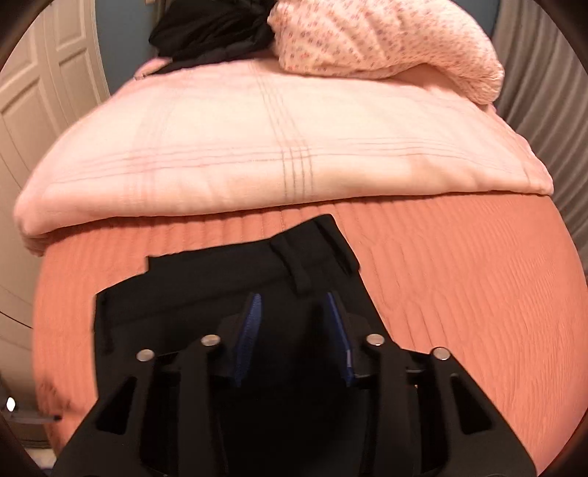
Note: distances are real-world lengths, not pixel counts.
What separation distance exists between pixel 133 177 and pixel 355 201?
22.4 cm

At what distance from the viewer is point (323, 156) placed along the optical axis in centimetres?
20.3

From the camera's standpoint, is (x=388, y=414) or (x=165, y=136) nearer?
(x=388, y=414)

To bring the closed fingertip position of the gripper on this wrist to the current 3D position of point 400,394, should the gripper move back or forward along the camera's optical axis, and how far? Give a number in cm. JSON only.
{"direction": "back", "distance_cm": 7.7}

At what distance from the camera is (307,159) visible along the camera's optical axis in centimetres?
19.9

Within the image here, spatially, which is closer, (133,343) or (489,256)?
(133,343)

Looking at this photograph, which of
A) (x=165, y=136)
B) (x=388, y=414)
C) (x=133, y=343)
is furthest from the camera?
(x=165, y=136)

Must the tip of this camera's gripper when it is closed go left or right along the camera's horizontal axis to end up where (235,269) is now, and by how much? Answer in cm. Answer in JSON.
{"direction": "left", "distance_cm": 4.8}

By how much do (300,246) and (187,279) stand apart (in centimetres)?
9.4

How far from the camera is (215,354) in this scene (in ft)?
0.241

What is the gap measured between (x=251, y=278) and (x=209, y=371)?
0.102m

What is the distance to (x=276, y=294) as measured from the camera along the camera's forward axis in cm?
16.2

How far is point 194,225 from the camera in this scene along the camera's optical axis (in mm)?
193

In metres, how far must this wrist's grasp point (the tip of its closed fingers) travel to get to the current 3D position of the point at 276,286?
0.040

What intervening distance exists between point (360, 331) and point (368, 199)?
0.178 m

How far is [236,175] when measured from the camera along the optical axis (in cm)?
18.6

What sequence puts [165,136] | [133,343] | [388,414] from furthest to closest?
[165,136] → [133,343] → [388,414]

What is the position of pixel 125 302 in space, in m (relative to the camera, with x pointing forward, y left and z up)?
(0.143, 0.139, -0.048)

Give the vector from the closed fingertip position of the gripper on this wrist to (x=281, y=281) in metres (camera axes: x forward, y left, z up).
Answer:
(0.038, 0.013, 0.009)

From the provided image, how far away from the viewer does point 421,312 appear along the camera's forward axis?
7.17 inches

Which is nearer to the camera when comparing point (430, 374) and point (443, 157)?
point (430, 374)

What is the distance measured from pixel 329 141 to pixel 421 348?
0.214m

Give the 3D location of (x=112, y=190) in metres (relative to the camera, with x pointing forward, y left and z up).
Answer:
(0.160, 0.175, 0.050)

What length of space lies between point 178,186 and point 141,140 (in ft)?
0.274

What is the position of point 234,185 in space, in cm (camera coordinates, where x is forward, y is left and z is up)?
(18.6, 5.4, 5.0)

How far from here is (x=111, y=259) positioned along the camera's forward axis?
16.7 cm

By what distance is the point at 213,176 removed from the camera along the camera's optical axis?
0.600 feet
